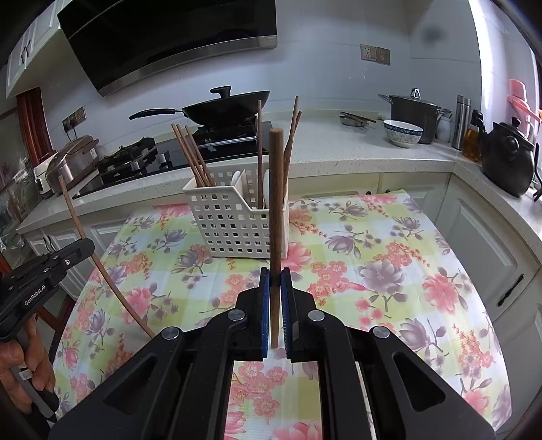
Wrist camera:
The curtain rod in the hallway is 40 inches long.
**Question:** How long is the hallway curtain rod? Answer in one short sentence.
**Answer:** The hallway curtain rod is 40 inches long.

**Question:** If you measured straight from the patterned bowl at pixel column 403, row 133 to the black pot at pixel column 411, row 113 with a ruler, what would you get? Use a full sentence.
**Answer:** Taking depth into account, the patterned bowl at pixel column 403, row 133 and the black pot at pixel column 411, row 113 are 15.2 cm apart.

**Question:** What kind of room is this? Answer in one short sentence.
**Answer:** It is a kitchen.

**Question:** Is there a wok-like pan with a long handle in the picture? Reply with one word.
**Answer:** Yes

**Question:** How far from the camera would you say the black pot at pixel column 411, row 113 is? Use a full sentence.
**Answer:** The camera sees the black pot at pixel column 411, row 113 at a depth of 51.5 cm.

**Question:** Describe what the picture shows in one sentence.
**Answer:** A floral-patterned surface holds a white perforated container with long wooden sticks in it, with pans, pots and a bowl on the counters behind and black gripper parts in the foreground.

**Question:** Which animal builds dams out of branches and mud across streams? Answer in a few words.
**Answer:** The beaver

